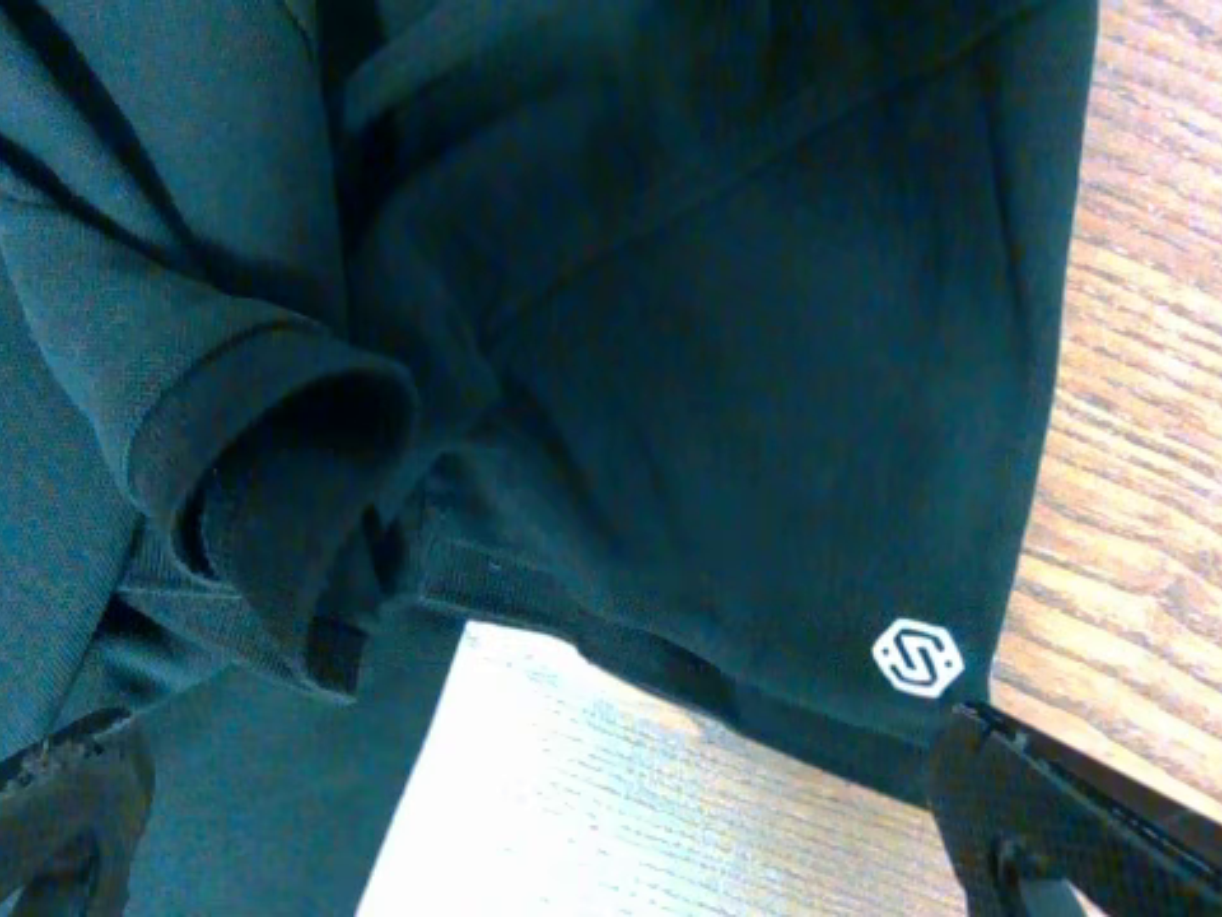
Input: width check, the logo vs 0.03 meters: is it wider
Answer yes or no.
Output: No.
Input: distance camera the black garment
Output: 0.177 meters.
